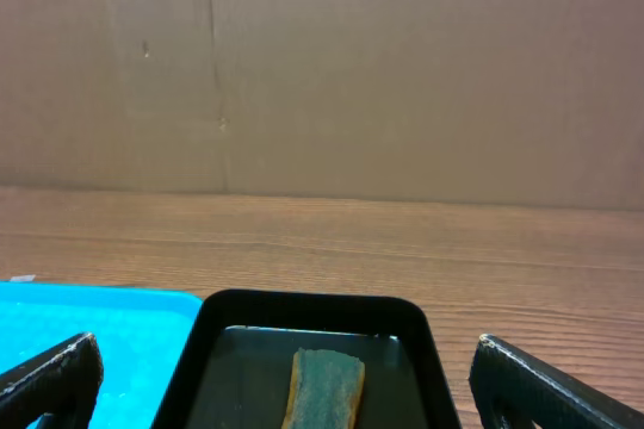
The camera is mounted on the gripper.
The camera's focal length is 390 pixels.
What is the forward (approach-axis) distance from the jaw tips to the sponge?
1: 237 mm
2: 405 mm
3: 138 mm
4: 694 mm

3

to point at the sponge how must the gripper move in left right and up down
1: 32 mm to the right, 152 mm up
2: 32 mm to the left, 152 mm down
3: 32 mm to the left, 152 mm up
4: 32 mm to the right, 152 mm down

4

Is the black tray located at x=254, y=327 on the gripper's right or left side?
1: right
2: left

2

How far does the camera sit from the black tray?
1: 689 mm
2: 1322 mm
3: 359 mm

3

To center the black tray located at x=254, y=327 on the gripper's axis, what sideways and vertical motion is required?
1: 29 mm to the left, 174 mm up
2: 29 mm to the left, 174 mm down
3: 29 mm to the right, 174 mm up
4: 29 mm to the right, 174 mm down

2

